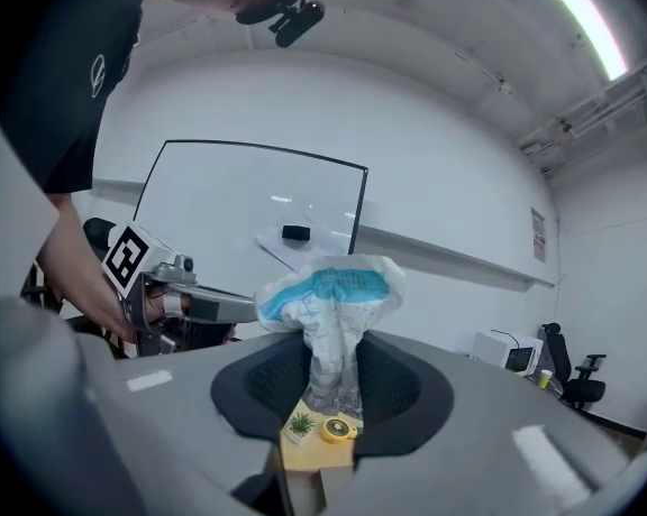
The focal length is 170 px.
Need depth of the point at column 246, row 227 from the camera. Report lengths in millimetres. 701 mm
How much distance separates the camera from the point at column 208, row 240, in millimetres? 691 mm
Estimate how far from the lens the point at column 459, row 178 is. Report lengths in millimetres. 952 mm
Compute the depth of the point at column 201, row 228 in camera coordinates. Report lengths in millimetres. 692 mm
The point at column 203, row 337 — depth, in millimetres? 170 mm
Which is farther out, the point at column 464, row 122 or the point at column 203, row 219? the point at column 464, row 122
